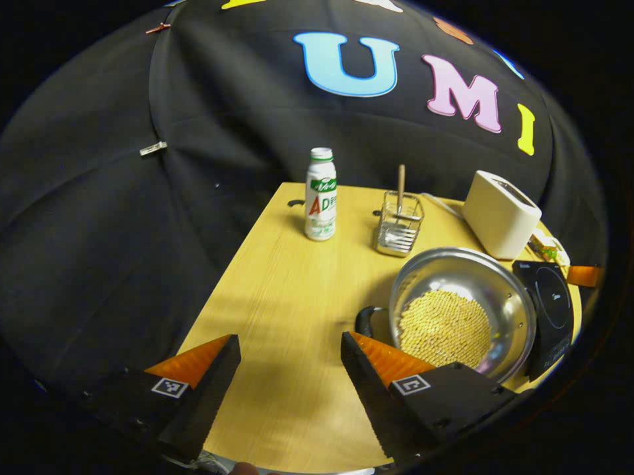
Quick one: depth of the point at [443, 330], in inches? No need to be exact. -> approx. 10 inches
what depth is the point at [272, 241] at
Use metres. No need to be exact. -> approx. 0.42 metres
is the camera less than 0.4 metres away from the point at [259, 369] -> yes
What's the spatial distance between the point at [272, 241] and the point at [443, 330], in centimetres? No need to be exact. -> approx. 36 centimetres
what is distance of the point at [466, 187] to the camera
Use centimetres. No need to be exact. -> approx. 71 centimetres
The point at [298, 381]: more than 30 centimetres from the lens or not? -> no
